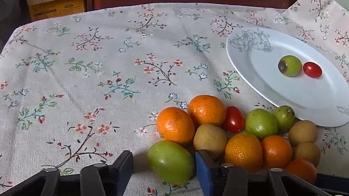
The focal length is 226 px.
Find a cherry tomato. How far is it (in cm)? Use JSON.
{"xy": [234, 118], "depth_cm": 19.3}
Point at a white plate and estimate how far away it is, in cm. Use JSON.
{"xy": [300, 104], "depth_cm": 22.9}
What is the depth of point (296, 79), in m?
0.27
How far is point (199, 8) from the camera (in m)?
0.36
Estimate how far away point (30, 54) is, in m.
0.25
